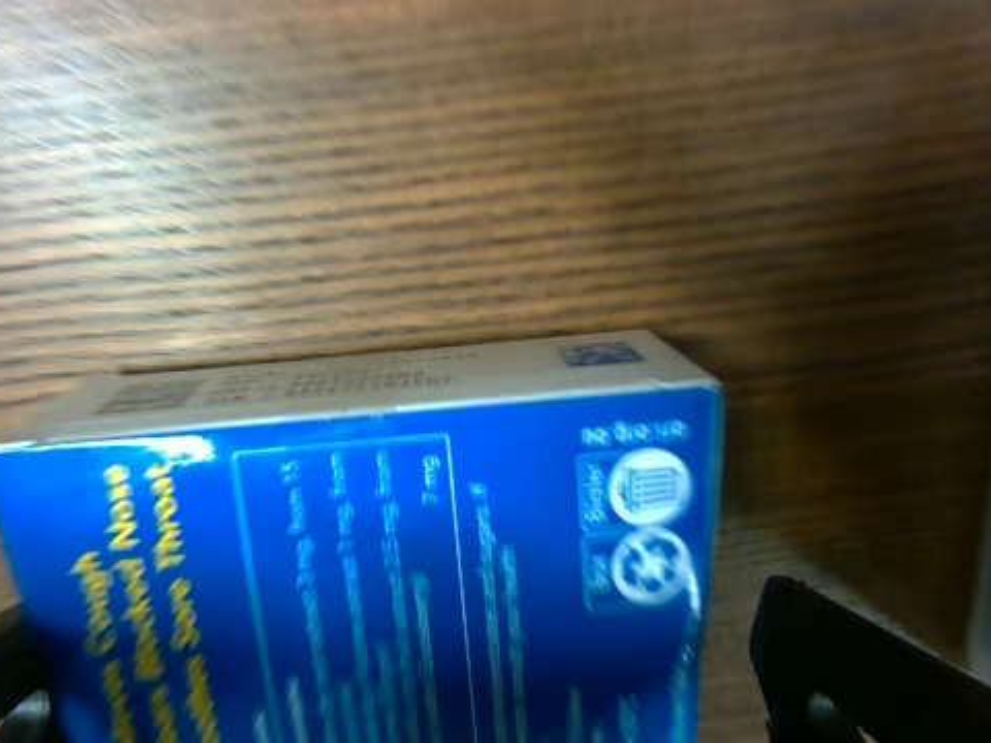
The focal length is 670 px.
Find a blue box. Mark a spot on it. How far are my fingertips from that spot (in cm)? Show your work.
Where the fingertips would meet: pixel (430, 610), depth ≈ 9.5 cm
Blue box: pixel (358, 547), depth ≈ 7.6 cm
Forward = object depth - fingertip depth = 7.6 - 9.5 = -1.9 cm
Right of the fingertips ≈ -0.8 cm
Down from the fingertips ≈ -1.4 cm
Straight-line distance = sqrt(forward^2 + right^2 + down^2) = sqrt((-1.9)^2 + (-0.8)^2 + (-1.4)^2) = 2.5 cm
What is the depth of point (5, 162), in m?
0.10
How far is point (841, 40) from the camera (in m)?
0.09
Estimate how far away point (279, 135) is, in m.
0.09
